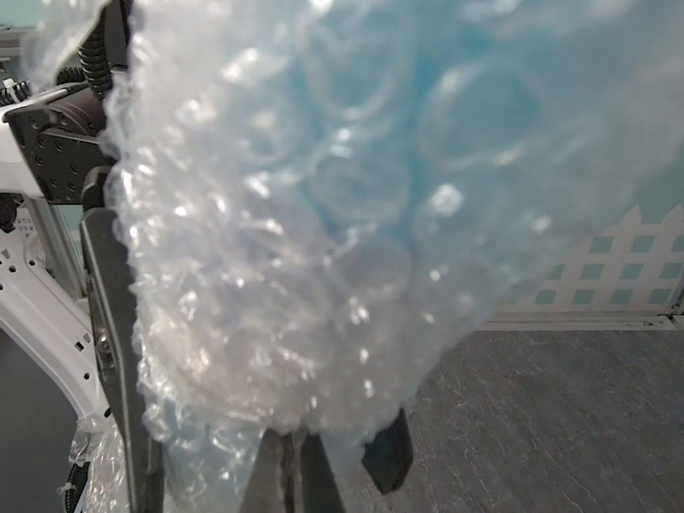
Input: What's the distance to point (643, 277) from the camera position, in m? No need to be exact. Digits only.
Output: 0.77
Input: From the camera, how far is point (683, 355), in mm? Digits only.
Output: 682
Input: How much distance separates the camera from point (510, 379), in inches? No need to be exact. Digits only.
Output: 26
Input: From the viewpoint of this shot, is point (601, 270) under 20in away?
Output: nope
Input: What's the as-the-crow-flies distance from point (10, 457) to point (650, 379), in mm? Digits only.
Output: 829
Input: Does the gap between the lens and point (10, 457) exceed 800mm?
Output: nope
